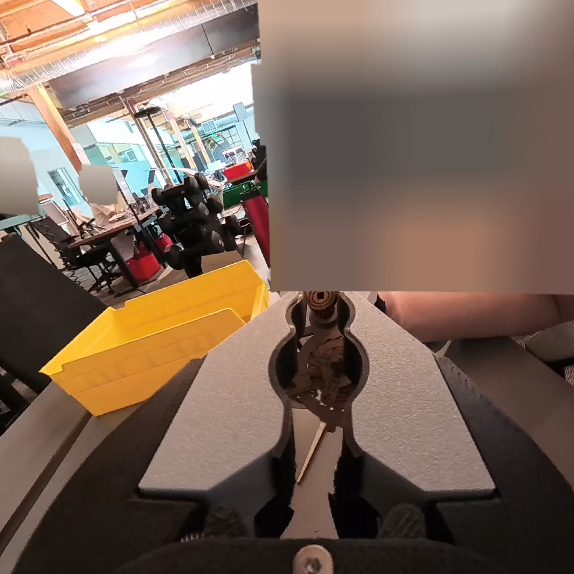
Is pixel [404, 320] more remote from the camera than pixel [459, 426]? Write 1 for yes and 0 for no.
1
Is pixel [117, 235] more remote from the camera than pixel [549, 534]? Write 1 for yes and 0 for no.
1
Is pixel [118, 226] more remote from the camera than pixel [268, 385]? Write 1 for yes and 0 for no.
1
